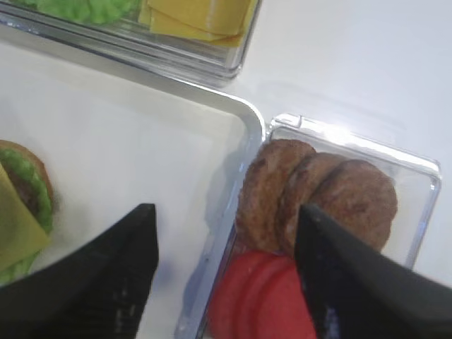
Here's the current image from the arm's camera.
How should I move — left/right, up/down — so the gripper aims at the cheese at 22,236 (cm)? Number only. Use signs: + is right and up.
[-14.9, -7.9]

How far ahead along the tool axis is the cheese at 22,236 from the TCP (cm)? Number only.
11.3

